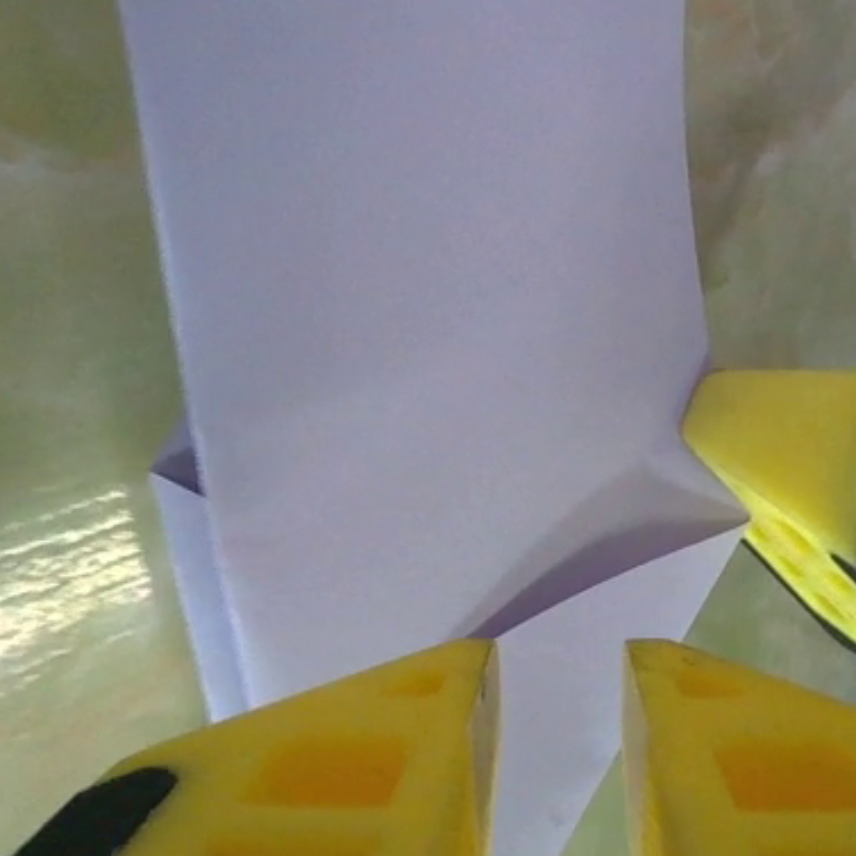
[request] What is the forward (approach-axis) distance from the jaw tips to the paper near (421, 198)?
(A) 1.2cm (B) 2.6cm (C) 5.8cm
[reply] C
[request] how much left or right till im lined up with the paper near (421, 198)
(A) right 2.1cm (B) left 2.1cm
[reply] B
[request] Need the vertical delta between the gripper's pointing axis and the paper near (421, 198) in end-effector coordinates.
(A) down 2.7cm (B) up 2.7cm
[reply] B
